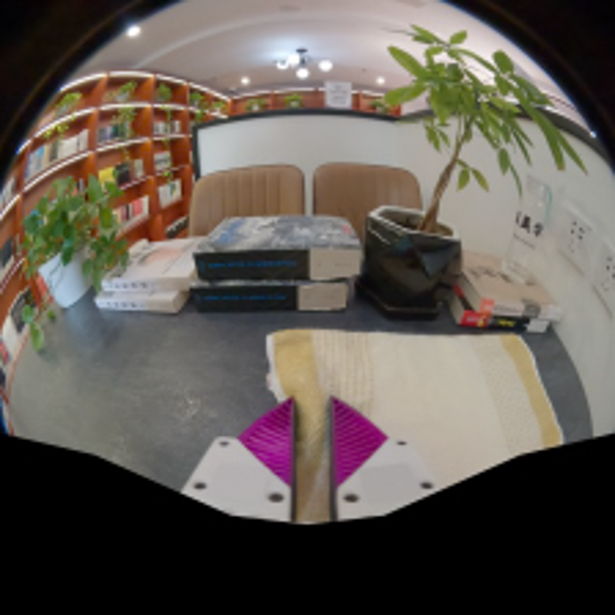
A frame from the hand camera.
- What is the depth value of the surface at (188, 366) in centimetres?
= 23.8
- The surface at (498, 396) is how far from the camera in centimetres?
= 17.4
- In this picture, how far from the camera is the surface at (292, 190) in centimetres?
= 70.6
- Quick one: the surface at (355, 470) nearer the lens than the surface at (188, 146)? Write 1 for yes and 0 for no.
= 1
- Judging from the image, how far is the surface at (355, 470) from the surface at (328, 185) in centimetres?
= 80.8
